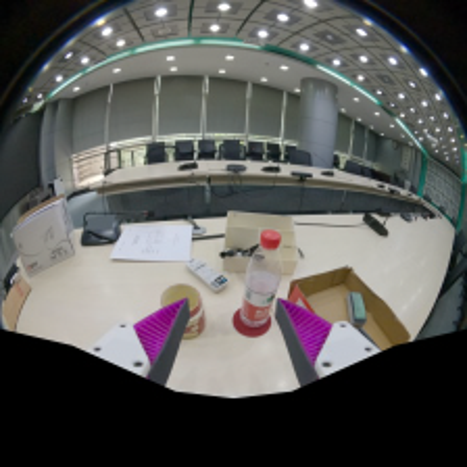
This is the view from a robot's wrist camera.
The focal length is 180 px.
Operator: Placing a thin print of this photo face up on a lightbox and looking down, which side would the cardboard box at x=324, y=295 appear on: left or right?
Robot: Right
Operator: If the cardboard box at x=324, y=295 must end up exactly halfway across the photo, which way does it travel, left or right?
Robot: Left
